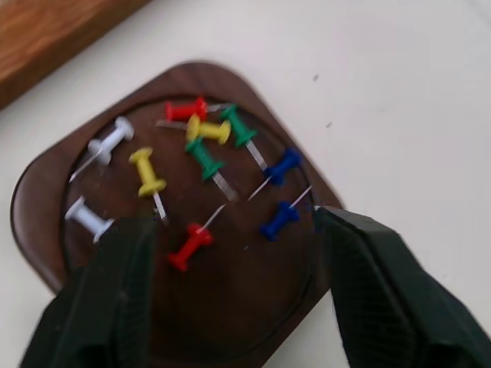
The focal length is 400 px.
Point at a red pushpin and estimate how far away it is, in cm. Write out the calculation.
Location: (200, 238)
Endpoints: (172, 265), (224, 206)
Size in pixels = √((224 - 172)² + (265 - 206)²) = 79 px
Actual size ≈ 2.7 cm
Depth = focal length · actual size / size in pixels = 400 · 2.7 / 79 = 13.7 cm
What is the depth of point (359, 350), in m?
0.078
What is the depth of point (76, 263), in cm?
11.6
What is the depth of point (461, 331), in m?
0.060
